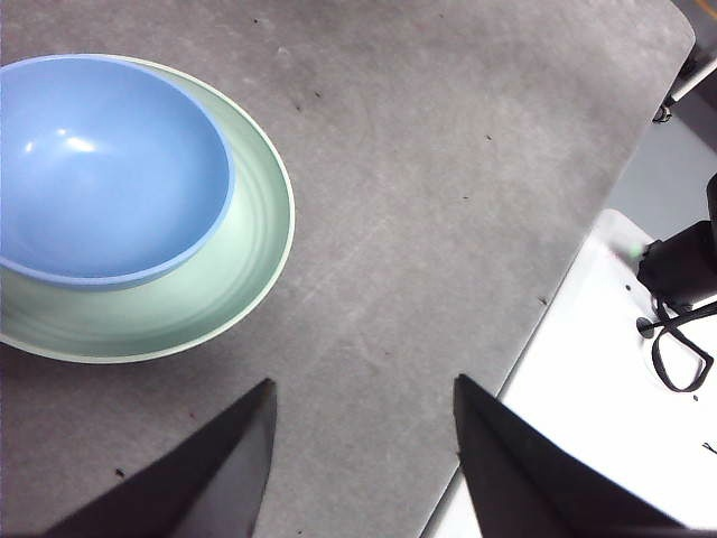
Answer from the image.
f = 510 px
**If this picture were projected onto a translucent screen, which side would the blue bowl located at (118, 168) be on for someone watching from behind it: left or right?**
right

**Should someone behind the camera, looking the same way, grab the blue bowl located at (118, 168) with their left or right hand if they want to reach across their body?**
right

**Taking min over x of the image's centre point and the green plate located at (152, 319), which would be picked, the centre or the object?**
the object

